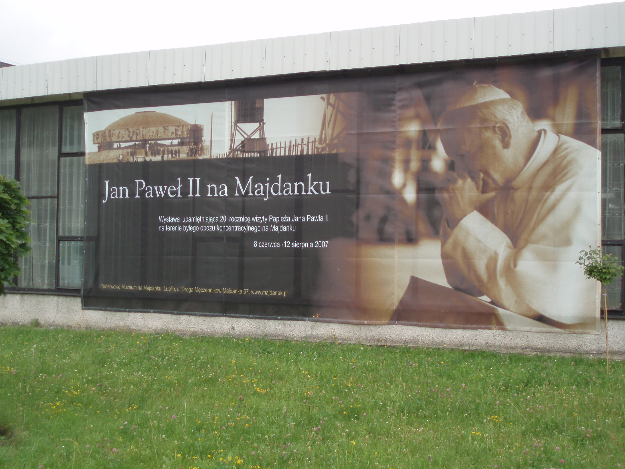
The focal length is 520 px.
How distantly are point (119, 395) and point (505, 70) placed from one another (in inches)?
292

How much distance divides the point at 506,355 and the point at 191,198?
624 centimetres

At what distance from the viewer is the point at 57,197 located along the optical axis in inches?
442

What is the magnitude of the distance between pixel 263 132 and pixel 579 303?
6.02 meters

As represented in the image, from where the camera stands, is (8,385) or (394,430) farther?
(8,385)

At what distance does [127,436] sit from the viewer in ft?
16.7

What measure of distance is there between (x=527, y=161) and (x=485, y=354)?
10.2ft

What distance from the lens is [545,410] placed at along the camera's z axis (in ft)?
18.6

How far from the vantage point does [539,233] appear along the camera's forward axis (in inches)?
318

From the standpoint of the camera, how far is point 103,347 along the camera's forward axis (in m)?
8.73

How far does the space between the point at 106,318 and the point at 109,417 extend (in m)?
5.25

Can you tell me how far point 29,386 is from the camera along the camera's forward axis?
6414 mm

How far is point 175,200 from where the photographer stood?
10.1m

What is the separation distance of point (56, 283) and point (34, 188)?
220 cm

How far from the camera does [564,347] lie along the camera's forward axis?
8008 millimetres

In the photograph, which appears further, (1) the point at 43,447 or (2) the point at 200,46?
(2) the point at 200,46

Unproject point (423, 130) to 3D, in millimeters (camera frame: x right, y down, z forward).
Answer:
(1860, -1749, 8672)

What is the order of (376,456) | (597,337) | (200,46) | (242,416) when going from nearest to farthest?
(376,456)
(242,416)
(597,337)
(200,46)

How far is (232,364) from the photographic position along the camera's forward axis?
7664 millimetres

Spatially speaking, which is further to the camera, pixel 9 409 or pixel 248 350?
pixel 248 350

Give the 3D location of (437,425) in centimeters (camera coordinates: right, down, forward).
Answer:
(130, 200, 542)

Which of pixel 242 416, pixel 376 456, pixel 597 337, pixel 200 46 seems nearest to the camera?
pixel 376 456

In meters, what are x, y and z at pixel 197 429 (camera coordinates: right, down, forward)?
(-1.17, 1.98, 5.27)
